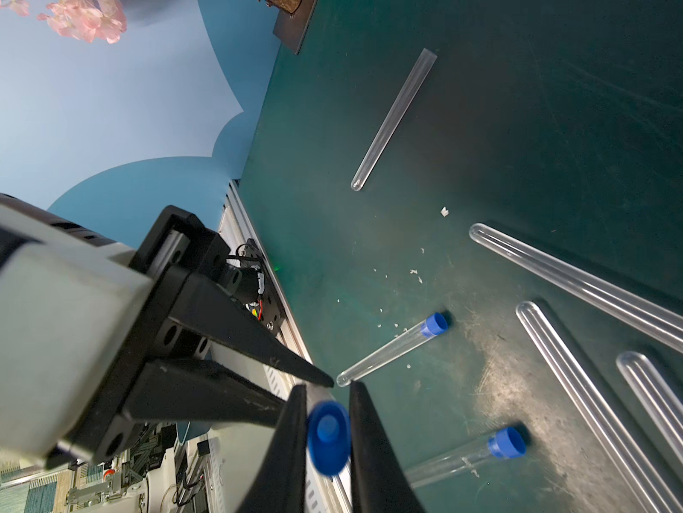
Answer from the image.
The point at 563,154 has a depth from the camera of two hundred millimetres.
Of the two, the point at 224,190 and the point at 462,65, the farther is the point at 224,190.
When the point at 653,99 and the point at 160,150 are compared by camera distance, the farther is the point at 160,150.
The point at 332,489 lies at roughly sixty-five millimetres from the camera.
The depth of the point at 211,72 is five hundred thirty-three millimetres.
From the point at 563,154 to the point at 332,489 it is two hundred thirty millimetres.
